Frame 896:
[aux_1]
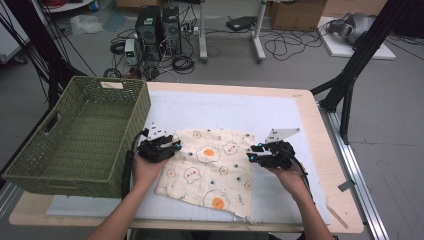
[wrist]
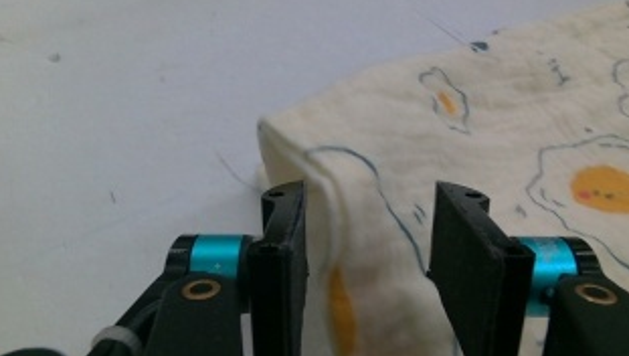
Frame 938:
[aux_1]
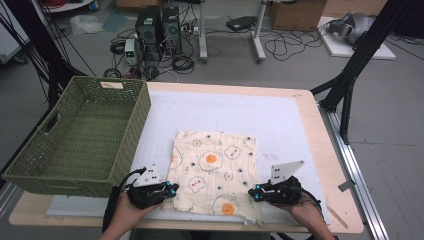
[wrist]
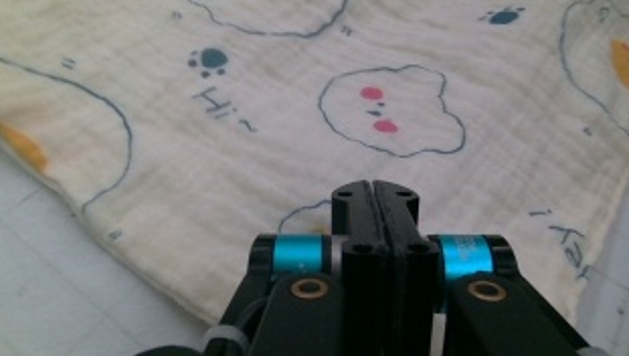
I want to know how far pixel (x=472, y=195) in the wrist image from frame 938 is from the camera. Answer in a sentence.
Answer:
Pixel (x=472, y=195) in the wrist image from frame 938 appears at a camera distance of 0.148 metres.
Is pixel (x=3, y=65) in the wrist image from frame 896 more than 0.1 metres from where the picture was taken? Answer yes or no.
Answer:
yes
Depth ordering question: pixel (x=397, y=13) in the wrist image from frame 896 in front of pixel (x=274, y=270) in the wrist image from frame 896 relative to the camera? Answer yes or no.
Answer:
no
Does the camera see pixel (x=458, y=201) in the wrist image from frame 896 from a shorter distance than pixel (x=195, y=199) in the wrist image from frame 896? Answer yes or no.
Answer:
yes
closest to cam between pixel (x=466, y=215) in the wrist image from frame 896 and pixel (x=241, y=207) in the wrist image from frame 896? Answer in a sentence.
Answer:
Comparing pixel (x=466, y=215) in the wrist image from frame 896 with pixel (x=241, y=207) in the wrist image from frame 896, the nearer to the camera is pixel (x=466, y=215) in the wrist image from frame 896.
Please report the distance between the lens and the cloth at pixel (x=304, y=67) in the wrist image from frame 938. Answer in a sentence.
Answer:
The cloth at pixel (x=304, y=67) in the wrist image from frame 938 lies at roughly 0.179 metres from the camera.
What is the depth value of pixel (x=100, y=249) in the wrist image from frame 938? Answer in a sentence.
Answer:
By my estimate, pixel (x=100, y=249) in the wrist image from frame 938 is 0.127 metres from the camera.
